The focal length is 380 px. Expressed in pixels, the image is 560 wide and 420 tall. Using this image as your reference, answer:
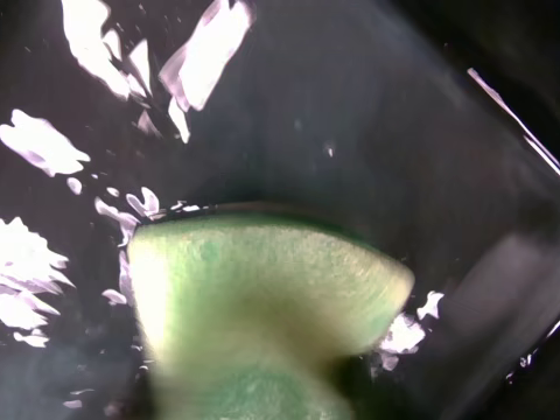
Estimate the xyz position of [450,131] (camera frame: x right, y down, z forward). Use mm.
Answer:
(43, -20, 99)

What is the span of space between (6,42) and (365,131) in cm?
8.2

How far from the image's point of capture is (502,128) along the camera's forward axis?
3.97 inches

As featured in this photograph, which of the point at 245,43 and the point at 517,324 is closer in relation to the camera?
the point at 245,43

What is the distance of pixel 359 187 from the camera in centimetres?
9.8

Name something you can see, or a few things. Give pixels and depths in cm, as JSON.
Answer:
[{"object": "sponge", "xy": [268, 286], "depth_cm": 8.4}]

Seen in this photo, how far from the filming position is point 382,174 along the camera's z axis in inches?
3.88

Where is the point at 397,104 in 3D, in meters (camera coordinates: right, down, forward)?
(0.029, -0.026, 0.094)

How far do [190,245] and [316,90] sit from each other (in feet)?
0.152

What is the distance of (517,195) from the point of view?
0.107m

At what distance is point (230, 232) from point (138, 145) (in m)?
0.029

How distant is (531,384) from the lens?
118 mm

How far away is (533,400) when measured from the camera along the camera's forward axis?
0.115 meters

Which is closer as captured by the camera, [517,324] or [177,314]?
[177,314]

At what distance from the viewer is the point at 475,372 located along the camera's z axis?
4.79 inches

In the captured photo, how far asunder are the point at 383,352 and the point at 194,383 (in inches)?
2.32

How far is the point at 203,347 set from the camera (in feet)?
0.266
